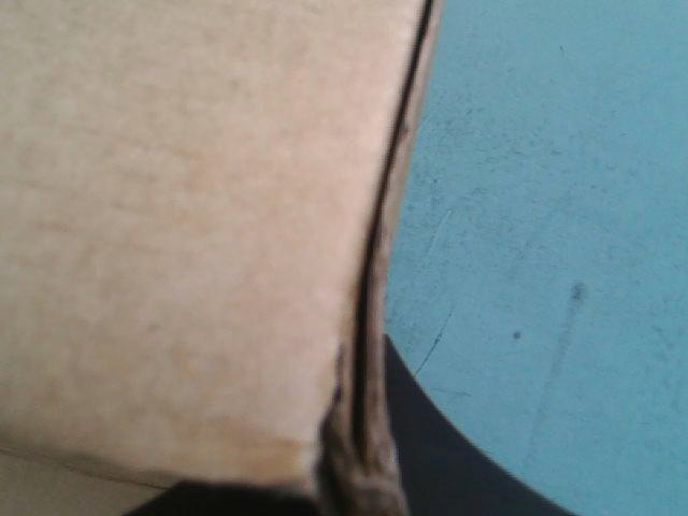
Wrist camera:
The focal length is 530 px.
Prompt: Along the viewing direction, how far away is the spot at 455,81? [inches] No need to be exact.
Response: It's 12 inches away.

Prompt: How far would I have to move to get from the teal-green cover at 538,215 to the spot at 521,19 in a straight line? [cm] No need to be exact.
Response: That's roughly 12 centimeters.

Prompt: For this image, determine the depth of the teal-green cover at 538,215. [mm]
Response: It's about 273 millimeters away.

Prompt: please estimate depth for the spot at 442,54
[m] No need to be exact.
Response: The camera is 0.31 meters from the spot at 442,54.

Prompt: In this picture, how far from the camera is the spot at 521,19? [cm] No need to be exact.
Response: Close to 32 centimeters.

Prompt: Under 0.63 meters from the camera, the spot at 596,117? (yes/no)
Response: yes

